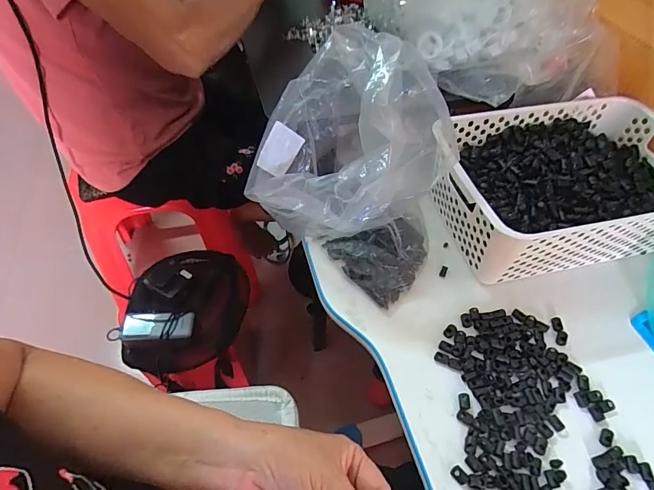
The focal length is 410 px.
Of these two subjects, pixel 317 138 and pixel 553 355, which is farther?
pixel 317 138

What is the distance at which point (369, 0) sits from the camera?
29.59 inches

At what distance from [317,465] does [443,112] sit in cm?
55.7

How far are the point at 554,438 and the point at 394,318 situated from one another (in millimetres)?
191

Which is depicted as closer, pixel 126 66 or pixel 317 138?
pixel 317 138

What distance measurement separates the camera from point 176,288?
0.821 metres

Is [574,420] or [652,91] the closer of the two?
[574,420]

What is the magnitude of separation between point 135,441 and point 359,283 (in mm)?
280

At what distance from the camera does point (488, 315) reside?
1.561 ft

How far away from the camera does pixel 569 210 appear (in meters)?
0.497

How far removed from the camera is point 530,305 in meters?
0.488

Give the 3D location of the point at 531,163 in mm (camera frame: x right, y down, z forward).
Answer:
(266, -106, 533)

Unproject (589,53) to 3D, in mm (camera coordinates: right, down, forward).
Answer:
(354, -259, 553)

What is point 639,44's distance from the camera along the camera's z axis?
58.9 centimetres

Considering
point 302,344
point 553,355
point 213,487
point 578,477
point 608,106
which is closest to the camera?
point 213,487

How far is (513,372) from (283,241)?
0.955 metres

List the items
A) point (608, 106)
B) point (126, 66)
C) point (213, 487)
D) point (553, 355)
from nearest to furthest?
point (213, 487) < point (553, 355) < point (608, 106) < point (126, 66)

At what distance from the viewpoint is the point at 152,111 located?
30.16 inches

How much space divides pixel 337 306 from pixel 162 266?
52.2 cm

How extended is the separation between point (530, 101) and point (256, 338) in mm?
892

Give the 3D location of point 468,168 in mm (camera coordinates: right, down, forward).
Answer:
(188, -102, 544)

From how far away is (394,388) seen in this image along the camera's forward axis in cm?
43.0

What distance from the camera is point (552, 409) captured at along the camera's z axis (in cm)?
41.1
